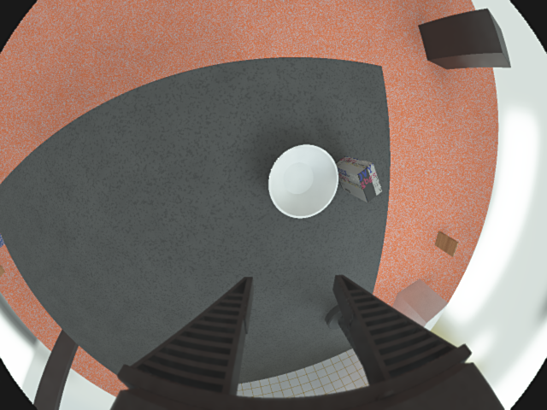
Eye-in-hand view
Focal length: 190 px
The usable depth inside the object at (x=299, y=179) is 0.025 meters.
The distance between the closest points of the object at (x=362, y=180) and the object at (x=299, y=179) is 0.007 meters.
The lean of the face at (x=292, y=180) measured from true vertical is 90 deg.
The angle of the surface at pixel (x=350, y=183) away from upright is 0 deg.
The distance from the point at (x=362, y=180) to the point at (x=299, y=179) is 0.083 meters.
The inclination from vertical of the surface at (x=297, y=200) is 53 deg.
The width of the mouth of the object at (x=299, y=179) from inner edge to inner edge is 0.087 meters.
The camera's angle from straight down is 24 deg.
